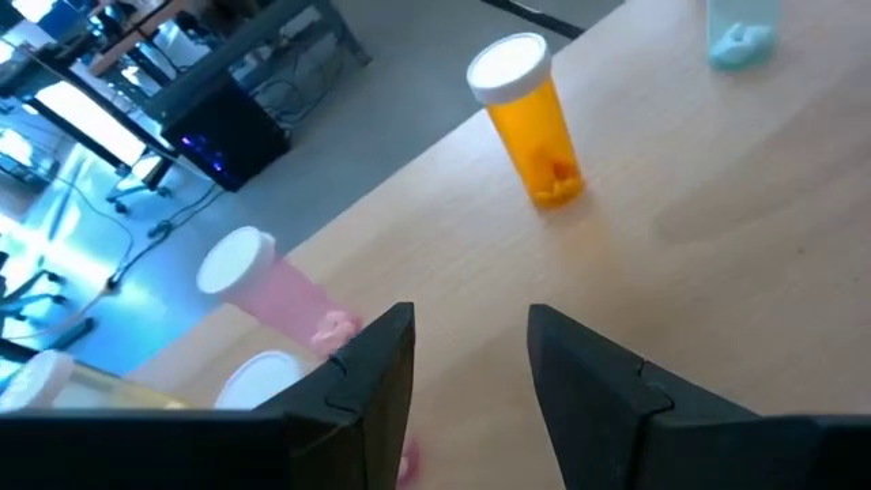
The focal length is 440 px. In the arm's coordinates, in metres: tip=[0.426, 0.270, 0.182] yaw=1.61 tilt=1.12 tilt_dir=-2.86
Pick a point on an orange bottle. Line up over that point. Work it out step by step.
Orange bottle: pixel (530, 117)
Spot straight below the gripper: (529, 387)
Gap right in the picture ~ 0.024 m
Gap up in the picture ~ 0.071 m
Picture right, in the arm's axes = (cos(yaw), sin(yaw)) = (cos(1.61), sin(1.61)) = (-0.039, 0.999)
Picture up, in the arm's axes = (-sin(yaw), cos(yaw)) = (-0.999, -0.039)
Move = gap right * picture right + gap up * picture up = 0.024 * (-0.039, 0.999) + 0.071 * (-0.999, -0.039) = (-0.072, 0.021) m
New position = tip + move = (0.426, 0.270) + (-0.072, 0.021) = (0.354, 0.291) m
Length of the move = sqrt((-0.072)**2 + 0.021**2) = 0.075 m
Already lined up (within 0.02 m)? 0.075 >= 0.02, so no
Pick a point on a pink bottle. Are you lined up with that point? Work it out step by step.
Pink bottle: pixel (275, 287)
Spot straight below the gripper: (529, 387)
Gap right in the picture ~ -0.070 m
Gap up in the picture ~ 0.030 m
Picture right, in the arm's axes = (cos(yaw), sin(yaw)) = (cos(1.61), sin(1.61)) = (-0.039, 0.999)
Picture up, in the arm's axes = (-sin(yaw), cos(yaw)) = (-0.999, -0.039)
Move = gap right * picture right + gap up * picture up = -0.070 * (-0.039, 0.999) + 0.030 * (-0.999, -0.039) = (-0.027, -0.071) m
New position = tip + move = (0.426, 0.270) + (-0.027, -0.071) = (0.399, 0.199) m
Length of the move = sqrt((-0.027)**2 + (-0.071)**2) = 0.076 m
Lined up (within 0.02 m)? 0.076 >= 0.02, so no
